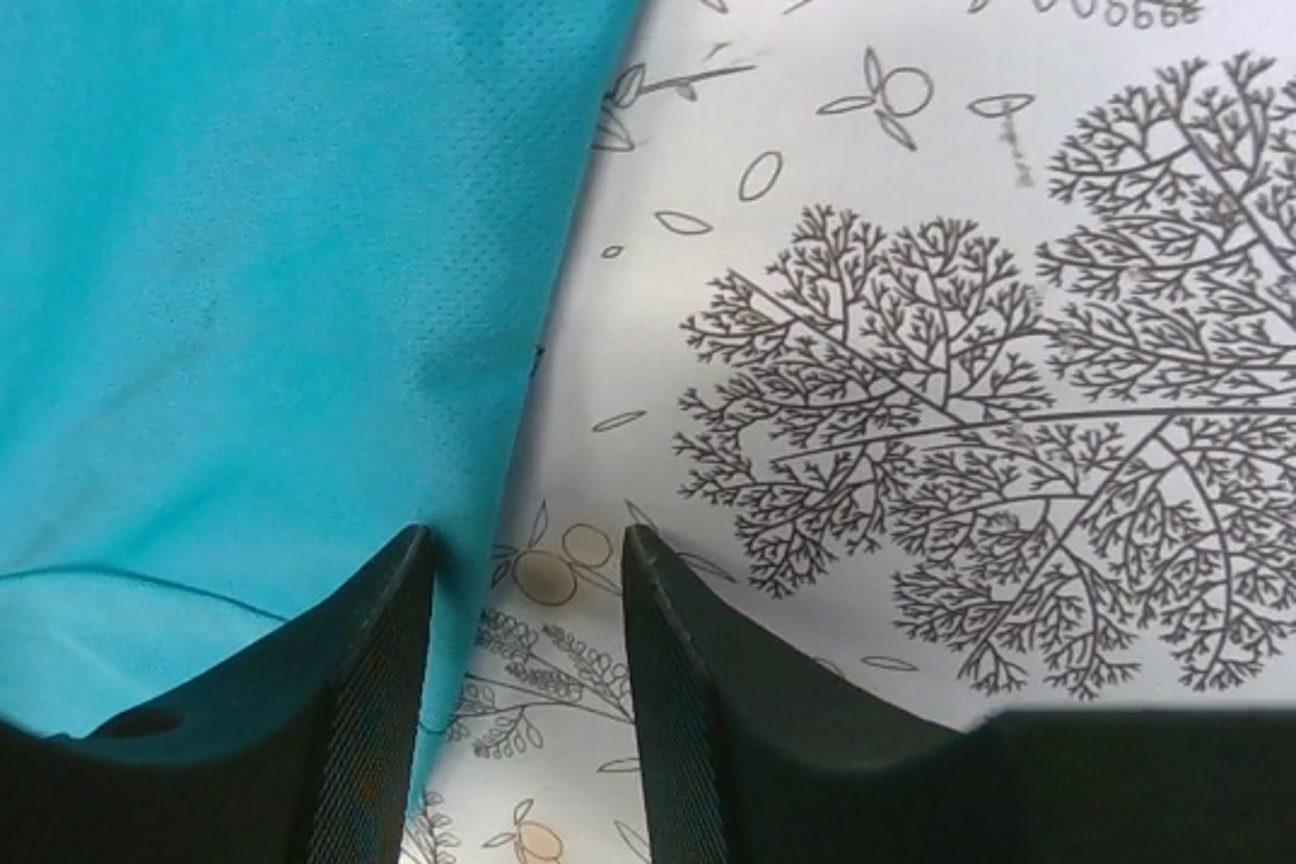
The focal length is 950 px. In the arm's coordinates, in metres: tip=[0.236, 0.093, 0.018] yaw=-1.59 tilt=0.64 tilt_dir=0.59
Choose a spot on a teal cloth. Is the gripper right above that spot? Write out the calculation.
Teal cloth: pixel (177, 141)
Where the gripper would land: (548, 520)
Error right in the image ≈ -0.061 m
Error up in the image ≈ 0.060 m
Image right, in the arm's axes = (cos(yaw), sin(yaw)) = (cos(-1.59), sin(-1.59)) = (-0.019, -1.000)
Image up, in the arm's axes = (-sin(yaw), cos(yaw)) = (1.000, -0.019)
Move = error right × image right + error up × image up = -0.061 × (-0.019, -1.000) + 0.060 × (1.000, -0.019) = (0.061, 0.060) m
Target = tip + move = (0.236, 0.093) + (0.061, 0.060) = (0.297, 0.153) m
Distance to move = √(0.061² + 0.060²) = 0.086 m
Lined up (within 0.02 m)? 0.086 ≥ 0.02, so no
